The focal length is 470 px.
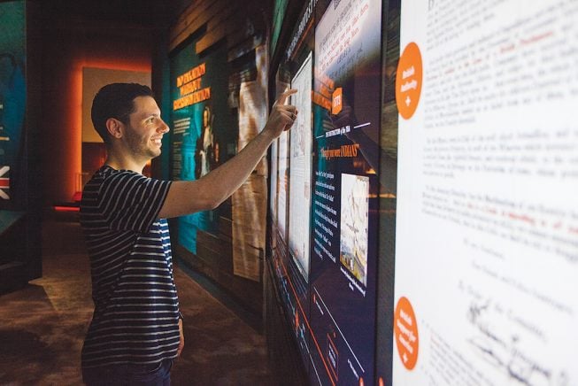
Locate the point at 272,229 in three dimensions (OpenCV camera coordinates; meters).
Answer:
(-0.12, 0.27, 3.44)

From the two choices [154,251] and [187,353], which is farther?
[187,353]

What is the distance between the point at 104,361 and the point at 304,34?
4.76ft

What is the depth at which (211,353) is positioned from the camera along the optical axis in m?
3.77

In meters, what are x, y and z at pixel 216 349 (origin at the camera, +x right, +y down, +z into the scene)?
(-0.60, 1.29, 3.86)

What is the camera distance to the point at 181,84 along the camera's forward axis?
21.9ft

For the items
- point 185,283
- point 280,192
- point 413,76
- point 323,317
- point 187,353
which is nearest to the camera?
point 413,76

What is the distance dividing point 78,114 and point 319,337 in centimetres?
1127

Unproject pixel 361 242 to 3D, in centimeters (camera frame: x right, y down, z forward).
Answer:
(16, 11, 102)

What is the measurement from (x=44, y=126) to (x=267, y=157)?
928 centimetres

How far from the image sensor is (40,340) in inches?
157

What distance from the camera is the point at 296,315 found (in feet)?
6.75

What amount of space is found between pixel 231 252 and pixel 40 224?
299 cm

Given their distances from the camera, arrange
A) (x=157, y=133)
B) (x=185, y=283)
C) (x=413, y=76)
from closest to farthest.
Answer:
(x=413, y=76), (x=157, y=133), (x=185, y=283)

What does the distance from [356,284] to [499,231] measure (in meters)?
0.60

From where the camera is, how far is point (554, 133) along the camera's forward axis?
1.34 ft

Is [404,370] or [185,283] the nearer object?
[404,370]

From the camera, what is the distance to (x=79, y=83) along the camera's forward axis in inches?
437

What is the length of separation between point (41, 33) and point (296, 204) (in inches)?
227

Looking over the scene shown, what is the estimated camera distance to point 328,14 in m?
1.40

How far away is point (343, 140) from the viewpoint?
1195mm

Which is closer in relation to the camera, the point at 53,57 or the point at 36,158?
the point at 36,158

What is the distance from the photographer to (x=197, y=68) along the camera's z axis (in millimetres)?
6039
